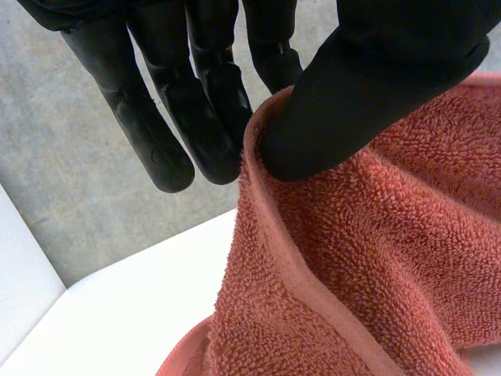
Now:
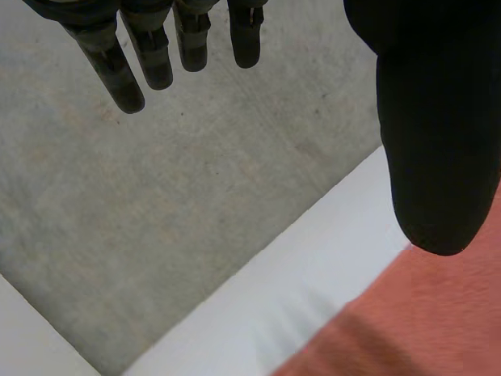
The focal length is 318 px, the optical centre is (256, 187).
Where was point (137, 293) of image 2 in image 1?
[109, 212]
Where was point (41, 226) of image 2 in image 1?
[32, 121]
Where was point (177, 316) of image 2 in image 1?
[142, 243]
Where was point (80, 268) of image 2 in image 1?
[60, 172]
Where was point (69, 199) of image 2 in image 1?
[65, 102]
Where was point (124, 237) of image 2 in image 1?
[110, 155]
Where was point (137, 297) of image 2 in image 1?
[109, 215]
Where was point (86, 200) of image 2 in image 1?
[81, 107]
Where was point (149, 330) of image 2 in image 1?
[113, 248]
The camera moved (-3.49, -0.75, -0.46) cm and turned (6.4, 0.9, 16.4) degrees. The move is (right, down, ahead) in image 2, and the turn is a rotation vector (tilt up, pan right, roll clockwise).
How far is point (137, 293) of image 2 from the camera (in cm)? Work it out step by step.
Match in image 1: (109, 212)
Lens distortion: small
Corrected for the turn = (109, 212) rotated by (-6.4, -0.9, -16.4) degrees = (118, 291)
Disparity in x = 118 - 137 = -19 px
Pixels from centre = 118 - 256 = -138 px
Depth = (focal length * move right - pixels from centre * move ahead) / disparity = (318 * (-3.49) - (-138) * (-0.46)) / (-19) = (-1109.82 - 63.48) / (-19) = -1173.3 / (-19) = 61.8 cm
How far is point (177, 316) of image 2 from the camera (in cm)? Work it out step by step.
Match in image 1: (142, 243)
Lens distortion: small
Corrected for the turn = (142, 243) rotated by (-6.4, -0.9, -16.4) degrees = (159, 313)
Disparity in x = 159 - 177 = -18 px
Pixels from centre = 159 - 256 = -97 px
Depth = (focal length * move right - pixels from centre * move ahead) / disparity = (318 * (-3.49) - (-97) * (-0.46)) / (-18) = (-1109.82 - 44.62) / (-18) = -1154.44 / (-18) = 64.1 cm
